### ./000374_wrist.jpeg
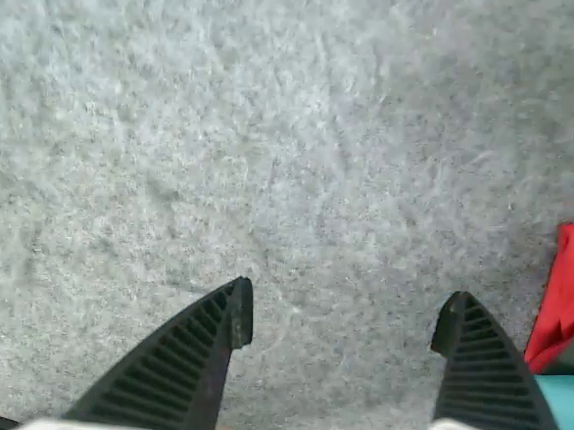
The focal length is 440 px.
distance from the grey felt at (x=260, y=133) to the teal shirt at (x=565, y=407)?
Approximately 7.6 inches.
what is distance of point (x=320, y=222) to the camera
Approximately 8.9 inches.
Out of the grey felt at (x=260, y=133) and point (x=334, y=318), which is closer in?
The grey felt at (x=260, y=133).
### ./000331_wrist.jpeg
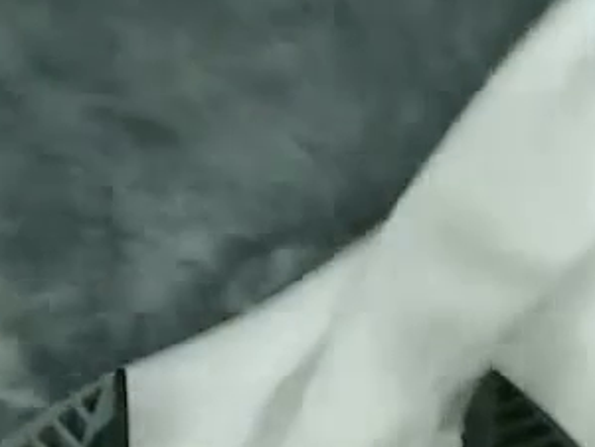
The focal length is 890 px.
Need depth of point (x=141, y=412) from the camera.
Approximately 4.9 inches.
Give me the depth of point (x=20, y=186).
Approximately 4.4 inches.
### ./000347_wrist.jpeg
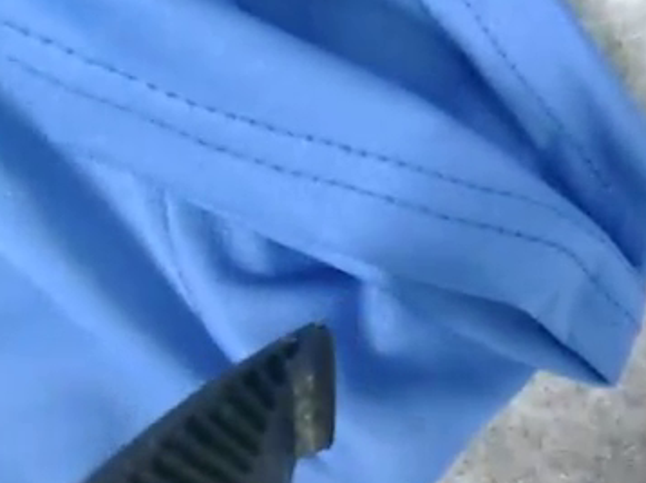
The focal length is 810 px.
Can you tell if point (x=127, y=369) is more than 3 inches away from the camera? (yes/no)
Yes.
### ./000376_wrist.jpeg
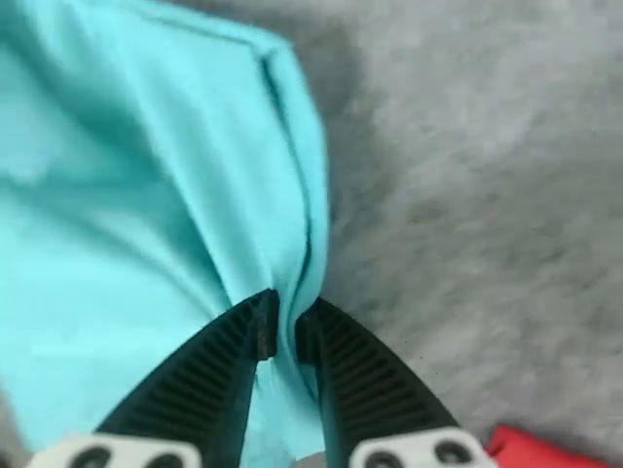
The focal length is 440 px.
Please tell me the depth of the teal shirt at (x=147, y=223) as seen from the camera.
Approximately 5.4 inches.
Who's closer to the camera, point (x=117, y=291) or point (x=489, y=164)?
Point (x=489, y=164).
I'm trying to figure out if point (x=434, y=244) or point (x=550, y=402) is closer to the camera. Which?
Point (x=434, y=244).
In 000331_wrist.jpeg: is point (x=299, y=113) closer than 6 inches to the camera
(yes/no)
Yes.
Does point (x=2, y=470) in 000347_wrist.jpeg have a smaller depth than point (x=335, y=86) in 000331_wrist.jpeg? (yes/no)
No.
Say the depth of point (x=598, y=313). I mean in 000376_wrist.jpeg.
Approximately 5.8 inches.
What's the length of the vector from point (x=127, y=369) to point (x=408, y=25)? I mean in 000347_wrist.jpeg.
Approximately 3.2 inches.
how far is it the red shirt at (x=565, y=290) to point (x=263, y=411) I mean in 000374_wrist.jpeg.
Approximately 7.2 inches.
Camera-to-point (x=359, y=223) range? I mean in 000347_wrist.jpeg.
Approximately 4.8 inches.
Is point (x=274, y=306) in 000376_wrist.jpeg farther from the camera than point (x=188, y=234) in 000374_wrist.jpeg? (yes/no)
No.
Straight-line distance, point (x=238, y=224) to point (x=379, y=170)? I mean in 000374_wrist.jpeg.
Approximately 3.0 inches.
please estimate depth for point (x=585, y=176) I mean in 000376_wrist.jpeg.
Approximately 5.0 inches.
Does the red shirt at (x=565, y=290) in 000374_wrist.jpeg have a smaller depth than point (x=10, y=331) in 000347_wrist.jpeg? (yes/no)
No.
